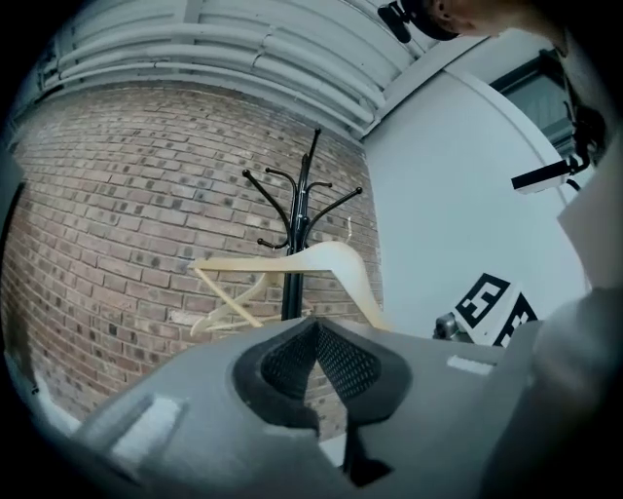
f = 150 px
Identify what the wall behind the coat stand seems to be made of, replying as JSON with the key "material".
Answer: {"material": "brick"}
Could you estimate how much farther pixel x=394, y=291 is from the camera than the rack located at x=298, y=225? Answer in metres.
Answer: Roughly 0.357 m.
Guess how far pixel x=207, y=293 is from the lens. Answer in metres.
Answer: Roughly 0.438 m.
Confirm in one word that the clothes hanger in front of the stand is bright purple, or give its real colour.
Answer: Beige
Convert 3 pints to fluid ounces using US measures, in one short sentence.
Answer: Three US pints equal 48 US fluid ounces.
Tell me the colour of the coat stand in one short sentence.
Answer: The coat stand is black.
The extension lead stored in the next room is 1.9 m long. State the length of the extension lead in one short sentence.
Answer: The extension lead is 1.9 m long.
